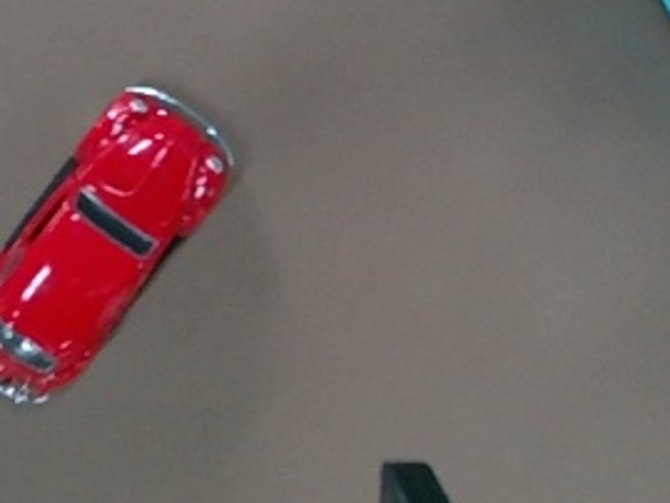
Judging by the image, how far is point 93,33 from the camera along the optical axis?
273mm

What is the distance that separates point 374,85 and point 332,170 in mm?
29

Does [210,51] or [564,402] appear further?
[564,402]

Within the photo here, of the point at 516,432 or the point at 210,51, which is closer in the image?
the point at 210,51

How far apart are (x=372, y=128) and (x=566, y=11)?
6.9 cm

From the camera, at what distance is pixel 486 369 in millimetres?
320

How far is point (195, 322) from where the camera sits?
0.977ft

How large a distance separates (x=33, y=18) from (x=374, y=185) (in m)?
0.115

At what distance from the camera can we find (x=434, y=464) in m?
0.323

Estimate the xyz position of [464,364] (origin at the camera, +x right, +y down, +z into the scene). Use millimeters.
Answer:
(39, 34, 318)

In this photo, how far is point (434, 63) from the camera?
11.67 inches

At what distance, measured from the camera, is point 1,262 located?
10.96 inches

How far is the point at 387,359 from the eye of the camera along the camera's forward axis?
12.31 inches

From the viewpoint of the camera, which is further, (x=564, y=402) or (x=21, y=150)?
(x=564, y=402)

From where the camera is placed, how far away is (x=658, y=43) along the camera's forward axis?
309 millimetres

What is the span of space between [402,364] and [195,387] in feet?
0.212

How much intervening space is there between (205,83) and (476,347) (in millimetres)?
118

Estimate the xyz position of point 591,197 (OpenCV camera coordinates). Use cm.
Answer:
(7.8, -1.8, 31.5)

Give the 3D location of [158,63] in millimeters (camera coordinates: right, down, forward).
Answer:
(-52, -56, 279)

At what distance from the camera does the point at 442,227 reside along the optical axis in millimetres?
308
